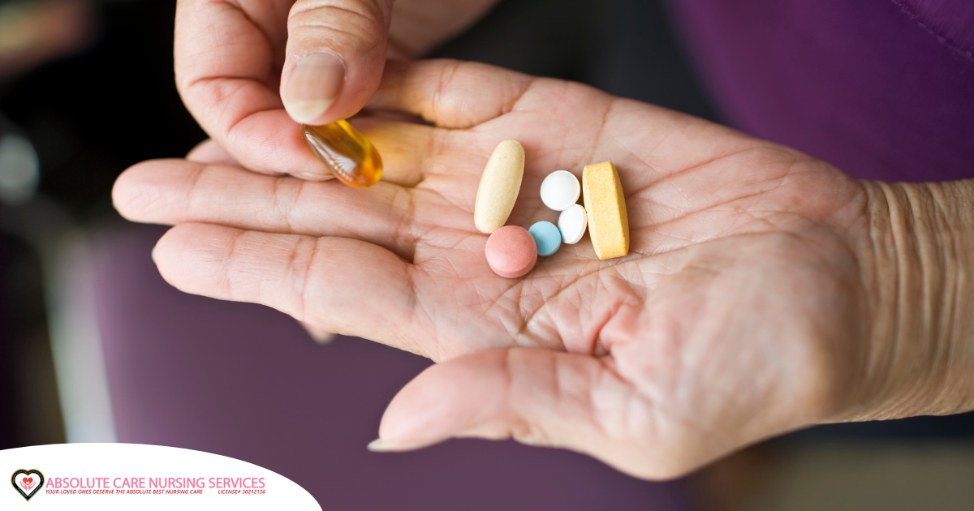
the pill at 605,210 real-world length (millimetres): 19
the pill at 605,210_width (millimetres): 7
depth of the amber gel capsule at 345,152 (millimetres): 144
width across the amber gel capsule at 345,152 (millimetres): 10
